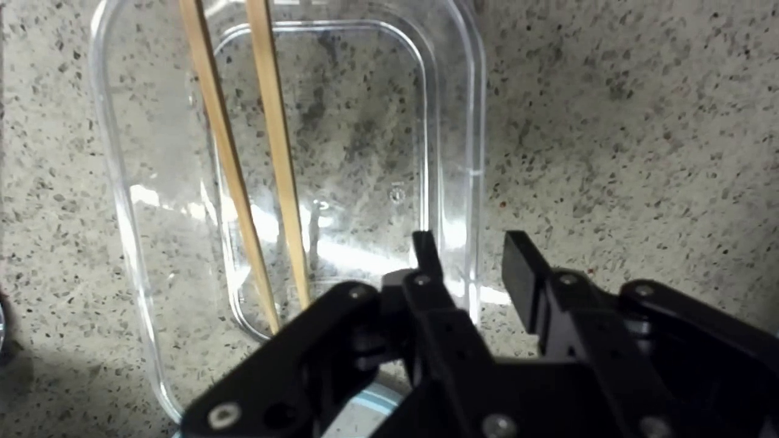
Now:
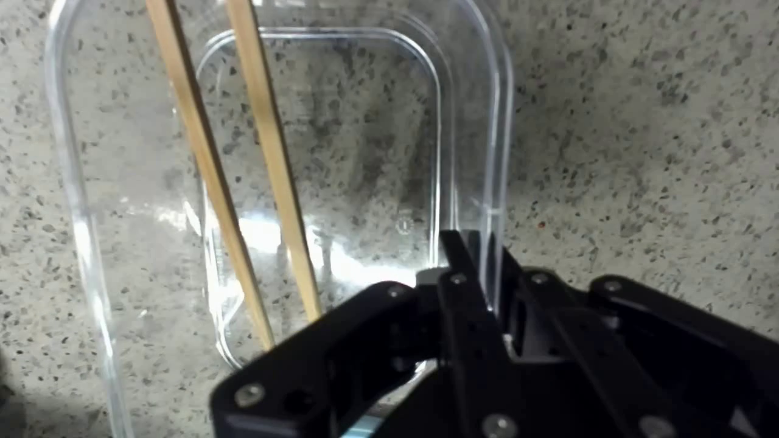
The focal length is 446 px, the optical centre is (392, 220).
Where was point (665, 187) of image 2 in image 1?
[613, 173]
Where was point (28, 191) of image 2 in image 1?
[41, 163]
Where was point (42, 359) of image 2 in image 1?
[49, 317]
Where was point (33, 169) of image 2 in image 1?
[46, 143]
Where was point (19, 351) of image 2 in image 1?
[29, 310]
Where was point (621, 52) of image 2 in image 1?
[574, 51]
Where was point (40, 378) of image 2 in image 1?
[47, 335]
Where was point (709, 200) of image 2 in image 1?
[652, 186]
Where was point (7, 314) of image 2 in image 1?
[19, 275]
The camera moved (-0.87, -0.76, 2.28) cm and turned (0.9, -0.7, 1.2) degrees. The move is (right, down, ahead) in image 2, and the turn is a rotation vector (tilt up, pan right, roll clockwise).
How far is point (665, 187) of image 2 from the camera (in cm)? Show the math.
Match in image 1: (613, 173)
Lens distortion: small
With the camera's turn undone = (613, 173) rotated by (-0.9, 0.7, -1.2) degrees = (618, 175)
Parallax in x = 618 - 665 = -47 px
Pixels from centre = 618 - 392 = 226 px
Depth = (focal length * move right - pixels from centre * move ahead) / parallax = (446 * (-0.87) - 226 * 2.28) / (-47) = (-388.02 - 515.28) / (-47) = -903.3 / (-47) = 19.2 cm
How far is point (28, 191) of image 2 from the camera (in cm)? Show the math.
Match in image 1: (41, 163)
Lens distortion: small
With the camera's turn undone = (41, 163) rotated by (-0.9, 0.7, -1.2) degrees = (49, 178)
Parallax in x = 49 - 28 = 21 px
Pixels from centre = 49 - 392 = -343 px
Depth = (focal length * move right - pixels from centre * move ahead) / parallax = (446 * (-0.87) - (-343) * 2.28) / 21 = (-388.02 - (-782.04)) / 21 = 394.02 / 21 = 18.8 cm
